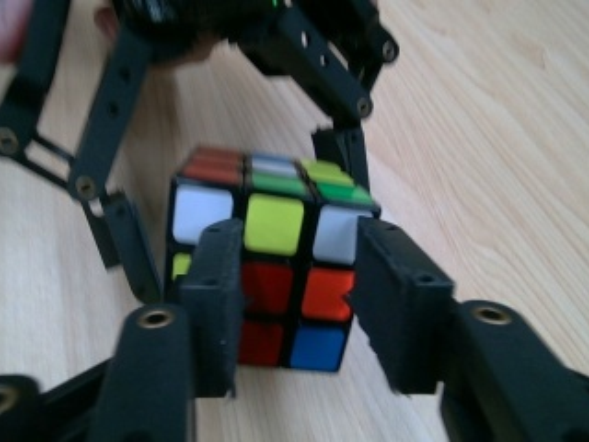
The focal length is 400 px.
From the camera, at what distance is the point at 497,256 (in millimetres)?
209

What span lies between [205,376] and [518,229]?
8.00 inches

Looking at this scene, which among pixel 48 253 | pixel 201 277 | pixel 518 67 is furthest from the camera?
pixel 518 67

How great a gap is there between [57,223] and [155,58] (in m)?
0.092

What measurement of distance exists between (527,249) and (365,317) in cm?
16.3

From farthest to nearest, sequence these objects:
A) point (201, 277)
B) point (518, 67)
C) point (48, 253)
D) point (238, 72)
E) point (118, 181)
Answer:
point (518, 67)
point (238, 72)
point (118, 181)
point (48, 253)
point (201, 277)

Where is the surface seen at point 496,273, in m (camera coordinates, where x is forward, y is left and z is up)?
(0.203, -0.098, -0.026)

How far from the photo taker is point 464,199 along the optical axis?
0.733 feet

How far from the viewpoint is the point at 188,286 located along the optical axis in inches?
2.65

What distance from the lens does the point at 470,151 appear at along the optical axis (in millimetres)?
244

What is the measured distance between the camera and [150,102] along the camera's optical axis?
0.690 feet

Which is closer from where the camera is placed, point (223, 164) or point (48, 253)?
point (223, 164)

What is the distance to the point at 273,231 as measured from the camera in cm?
10.1

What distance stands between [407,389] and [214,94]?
7.51 inches

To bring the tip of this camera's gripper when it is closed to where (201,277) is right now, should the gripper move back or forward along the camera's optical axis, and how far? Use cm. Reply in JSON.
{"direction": "back", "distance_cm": 4.3}

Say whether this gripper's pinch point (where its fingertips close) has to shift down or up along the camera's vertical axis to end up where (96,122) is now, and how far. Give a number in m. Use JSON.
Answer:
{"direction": "up", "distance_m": 0.035}

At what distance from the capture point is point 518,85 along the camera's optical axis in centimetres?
28.8

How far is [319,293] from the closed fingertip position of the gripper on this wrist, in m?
0.020

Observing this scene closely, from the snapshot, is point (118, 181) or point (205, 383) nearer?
point (205, 383)

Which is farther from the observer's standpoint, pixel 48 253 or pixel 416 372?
pixel 48 253

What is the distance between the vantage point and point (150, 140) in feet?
0.648

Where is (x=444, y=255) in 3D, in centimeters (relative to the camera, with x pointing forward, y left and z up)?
(20.2, -7.3, -1.7)

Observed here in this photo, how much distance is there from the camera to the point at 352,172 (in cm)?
15.2

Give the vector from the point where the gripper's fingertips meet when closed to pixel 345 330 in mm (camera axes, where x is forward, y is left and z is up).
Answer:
(15, -16, -28)

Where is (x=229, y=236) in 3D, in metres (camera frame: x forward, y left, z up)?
(0.086, 0.014, -0.003)

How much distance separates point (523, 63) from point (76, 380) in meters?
0.345

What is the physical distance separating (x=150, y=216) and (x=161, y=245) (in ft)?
0.051
